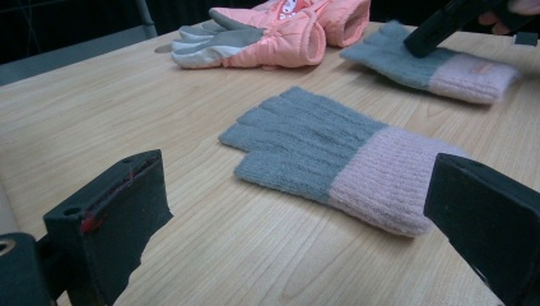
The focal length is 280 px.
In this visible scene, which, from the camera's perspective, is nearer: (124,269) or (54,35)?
(124,269)

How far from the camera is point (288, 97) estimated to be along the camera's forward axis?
0.814 ft

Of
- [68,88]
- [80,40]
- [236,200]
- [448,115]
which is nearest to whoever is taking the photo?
[236,200]

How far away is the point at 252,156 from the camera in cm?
19.7

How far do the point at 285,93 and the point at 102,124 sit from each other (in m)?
0.179

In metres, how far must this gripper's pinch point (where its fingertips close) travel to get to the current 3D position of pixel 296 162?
0.069

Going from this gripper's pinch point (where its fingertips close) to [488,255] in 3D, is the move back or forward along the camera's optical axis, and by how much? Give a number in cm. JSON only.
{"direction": "back", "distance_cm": 4.5}

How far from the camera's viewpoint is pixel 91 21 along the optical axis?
4.460ft

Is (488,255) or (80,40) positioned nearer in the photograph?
(488,255)

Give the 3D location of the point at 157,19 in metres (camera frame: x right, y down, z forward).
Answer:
(-0.615, -0.728, 1.498)

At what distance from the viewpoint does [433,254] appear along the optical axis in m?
0.135

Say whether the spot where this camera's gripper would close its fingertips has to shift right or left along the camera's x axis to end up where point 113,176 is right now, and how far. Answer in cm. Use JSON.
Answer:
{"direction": "left", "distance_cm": 5.1}

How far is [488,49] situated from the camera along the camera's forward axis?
1.078 ft

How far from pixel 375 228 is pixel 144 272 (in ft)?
0.403

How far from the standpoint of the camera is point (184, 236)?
0.156 metres

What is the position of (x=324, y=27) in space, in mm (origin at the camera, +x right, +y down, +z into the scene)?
(69, -161, 352)

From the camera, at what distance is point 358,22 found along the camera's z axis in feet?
1.261

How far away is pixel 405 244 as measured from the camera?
141mm

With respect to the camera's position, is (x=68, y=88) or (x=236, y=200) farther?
(x=68, y=88)

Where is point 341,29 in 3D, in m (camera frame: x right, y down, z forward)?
(0.090, -0.154, 0.344)

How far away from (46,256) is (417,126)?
0.766 feet

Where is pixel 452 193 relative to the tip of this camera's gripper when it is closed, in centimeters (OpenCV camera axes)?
(4.3, 0.4, -3.5)

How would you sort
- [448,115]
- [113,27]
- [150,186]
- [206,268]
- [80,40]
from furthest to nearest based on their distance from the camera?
1. [113,27]
2. [80,40]
3. [448,115]
4. [206,268]
5. [150,186]

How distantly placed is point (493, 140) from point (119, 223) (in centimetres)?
23.8

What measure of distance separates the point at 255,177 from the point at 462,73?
0.212 meters

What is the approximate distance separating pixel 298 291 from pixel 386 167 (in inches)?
3.29

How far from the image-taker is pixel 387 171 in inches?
6.16
